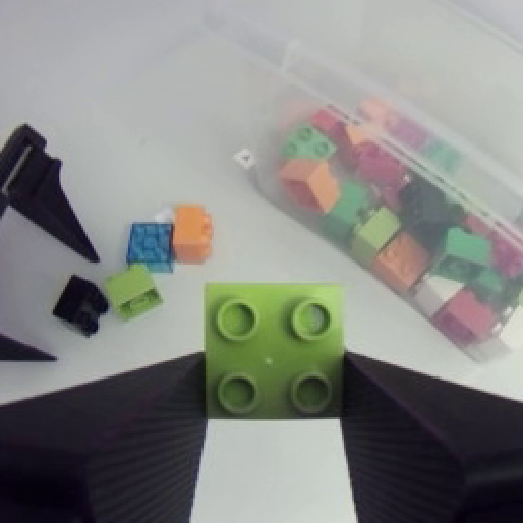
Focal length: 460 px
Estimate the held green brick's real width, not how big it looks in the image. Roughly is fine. 30 mm
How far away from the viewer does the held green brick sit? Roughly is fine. 95 mm
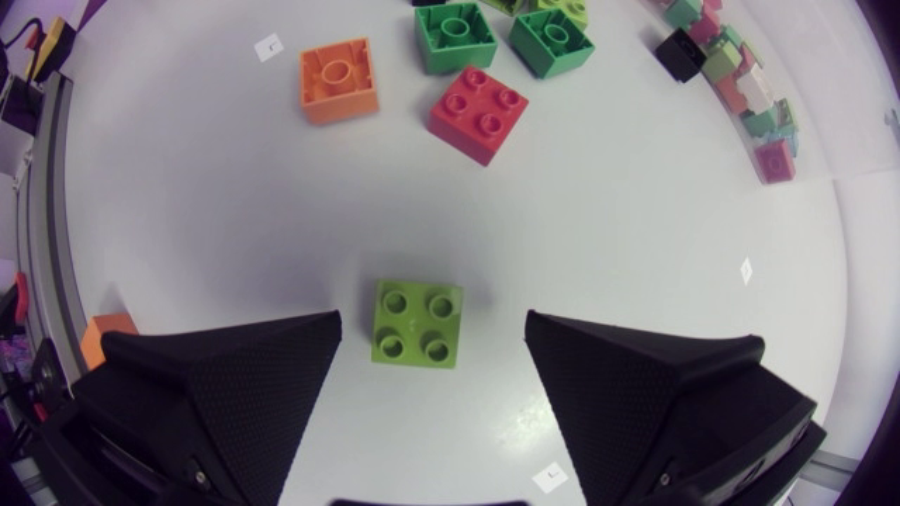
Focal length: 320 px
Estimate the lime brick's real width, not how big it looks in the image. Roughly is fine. 31 mm
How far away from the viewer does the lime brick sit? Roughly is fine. 113 mm
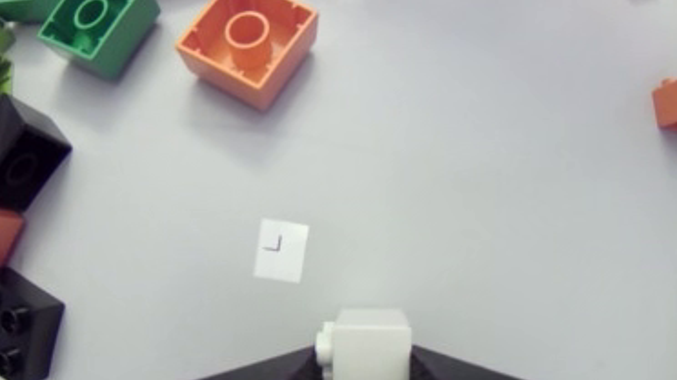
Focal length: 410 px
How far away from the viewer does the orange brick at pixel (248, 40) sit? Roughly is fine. 116 mm
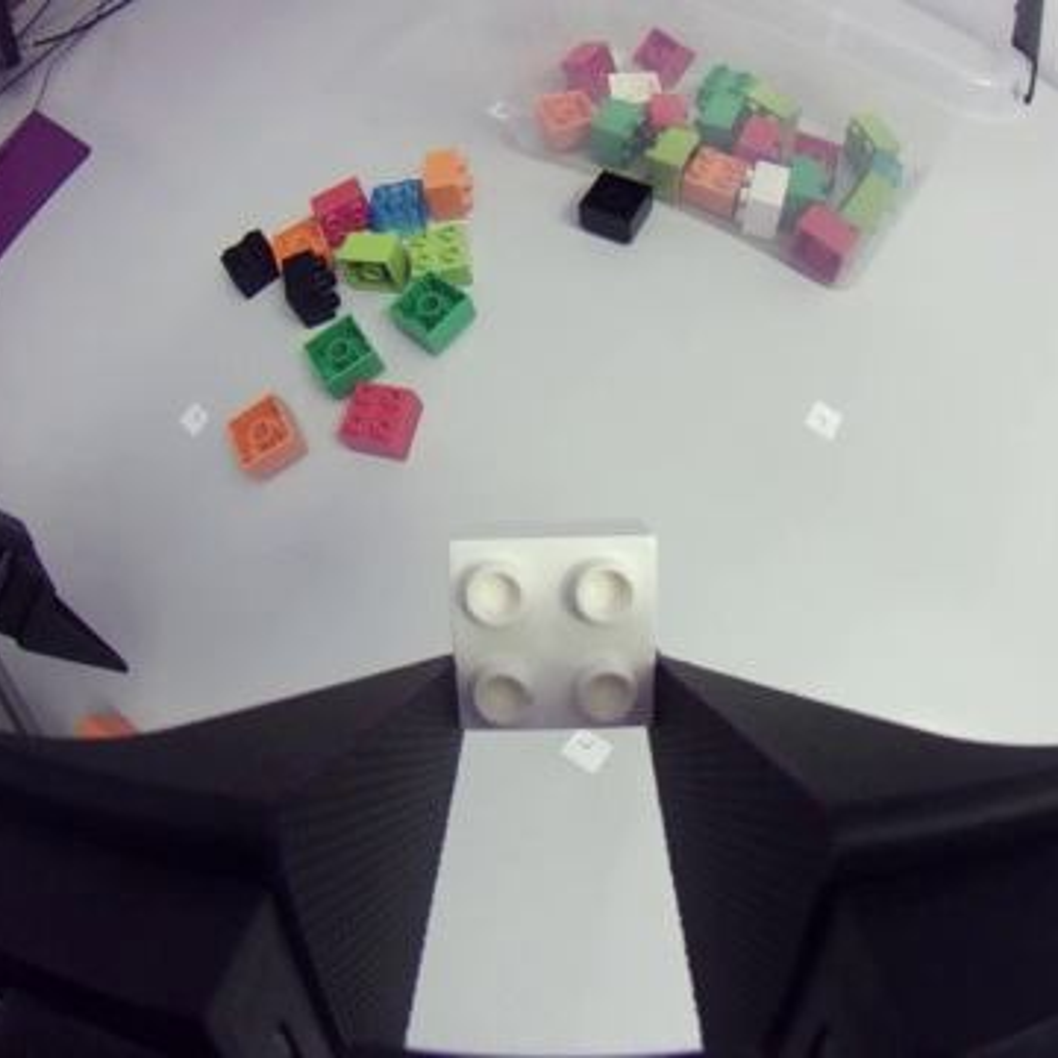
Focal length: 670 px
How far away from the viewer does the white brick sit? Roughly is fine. 96 mm
